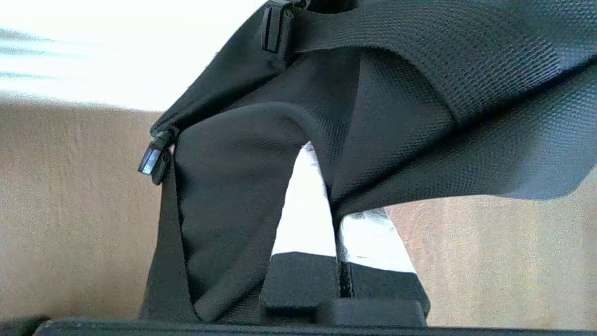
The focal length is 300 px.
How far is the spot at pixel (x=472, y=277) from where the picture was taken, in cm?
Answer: 79.0 centimeters.
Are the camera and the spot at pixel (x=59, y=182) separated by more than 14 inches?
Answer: Yes.
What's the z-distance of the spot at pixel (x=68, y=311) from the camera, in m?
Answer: 0.546 meters.
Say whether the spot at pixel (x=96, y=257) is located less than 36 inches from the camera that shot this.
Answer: Yes.
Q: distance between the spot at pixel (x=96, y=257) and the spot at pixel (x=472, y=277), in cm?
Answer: 88.1 centimeters.
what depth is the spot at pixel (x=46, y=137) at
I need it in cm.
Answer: 56.1 centimeters.
